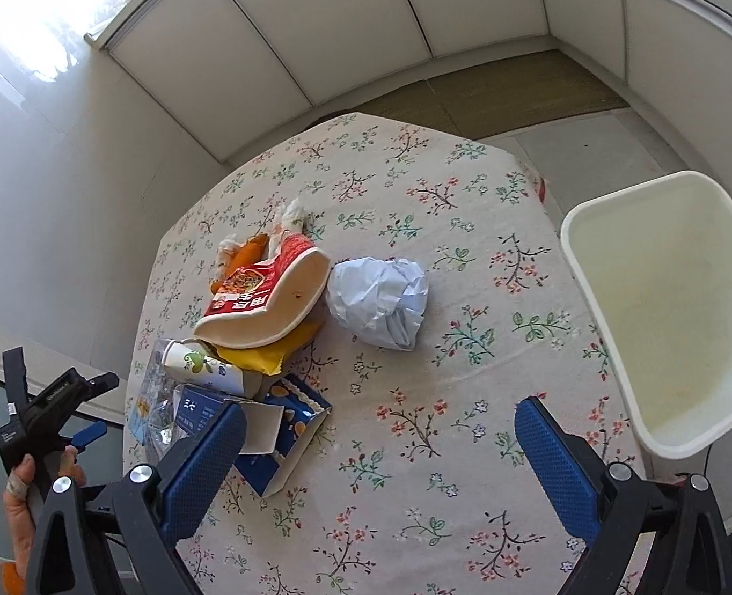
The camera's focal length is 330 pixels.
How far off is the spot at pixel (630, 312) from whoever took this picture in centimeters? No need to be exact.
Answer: 35 cm
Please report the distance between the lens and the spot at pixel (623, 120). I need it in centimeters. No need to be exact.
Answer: 53 cm
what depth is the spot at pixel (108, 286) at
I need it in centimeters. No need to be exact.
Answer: 57 cm
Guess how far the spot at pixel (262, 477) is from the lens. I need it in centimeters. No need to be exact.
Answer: 24 cm
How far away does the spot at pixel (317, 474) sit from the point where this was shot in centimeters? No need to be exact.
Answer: 24 cm
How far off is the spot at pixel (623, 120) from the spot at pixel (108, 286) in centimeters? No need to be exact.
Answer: 126 cm
